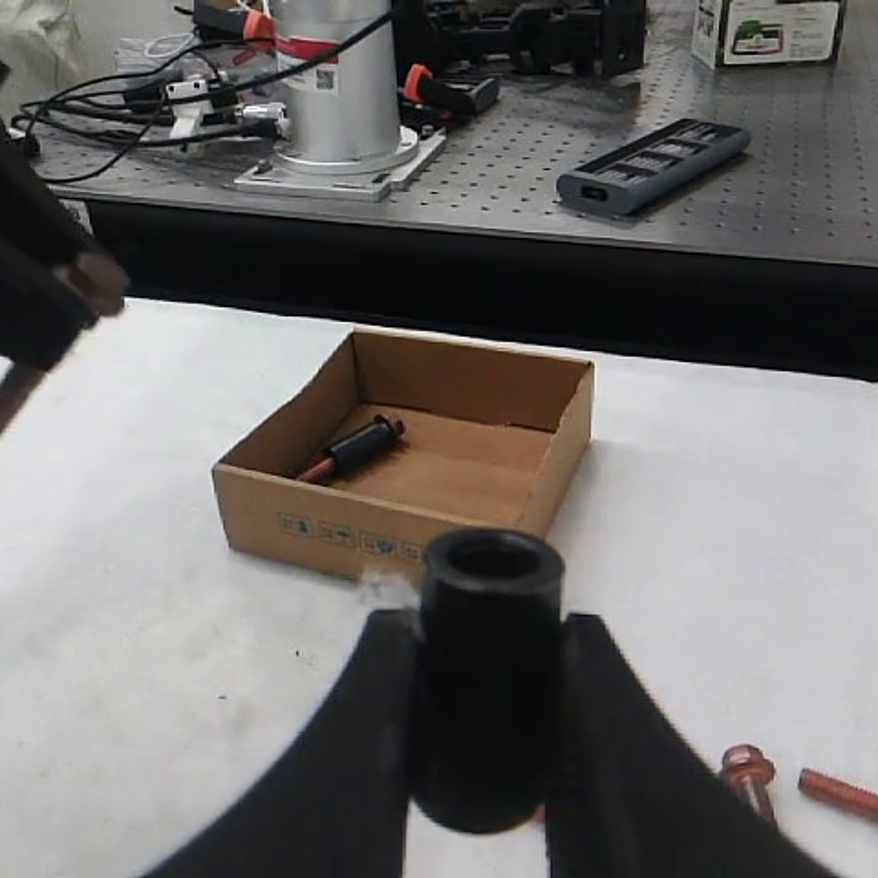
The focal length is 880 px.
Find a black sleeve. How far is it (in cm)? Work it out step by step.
Position in the image: (489, 604)
Opposite edges: (476, 834), (498, 529)
Span in the image = √((498 - 476)² + (834 - 529)²) = 306 px
True span ≈ 3.6 cm
Distance = focal length × true span / span in the image = 880 × 3.6 / 306 = 10.4 cm
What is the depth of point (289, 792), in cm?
6.9
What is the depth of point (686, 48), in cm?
111.8
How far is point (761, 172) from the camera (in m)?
0.729
